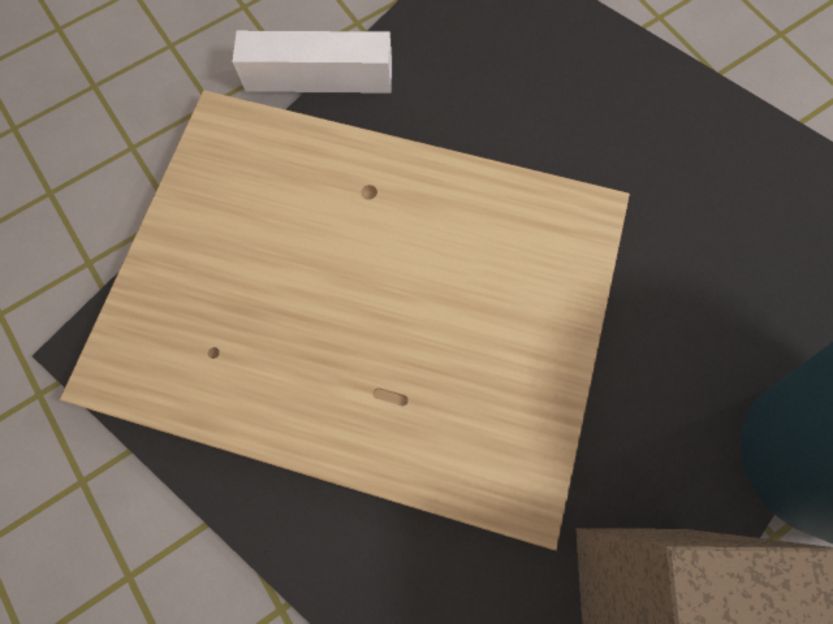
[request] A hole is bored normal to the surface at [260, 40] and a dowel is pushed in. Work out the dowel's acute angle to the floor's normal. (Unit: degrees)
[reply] about 0 deg
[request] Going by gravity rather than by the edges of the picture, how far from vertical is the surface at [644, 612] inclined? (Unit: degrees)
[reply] about 0 deg
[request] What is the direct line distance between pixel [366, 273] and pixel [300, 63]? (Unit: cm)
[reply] about 10 centimetres
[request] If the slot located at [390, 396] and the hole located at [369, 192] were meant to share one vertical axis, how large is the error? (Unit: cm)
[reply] about 9 centimetres
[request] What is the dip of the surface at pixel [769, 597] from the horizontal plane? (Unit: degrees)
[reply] about 0 deg
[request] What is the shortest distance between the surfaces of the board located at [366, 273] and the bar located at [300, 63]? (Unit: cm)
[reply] about 1 centimetre
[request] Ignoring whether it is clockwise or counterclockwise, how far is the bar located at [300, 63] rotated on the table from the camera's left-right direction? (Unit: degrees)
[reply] about 1 deg
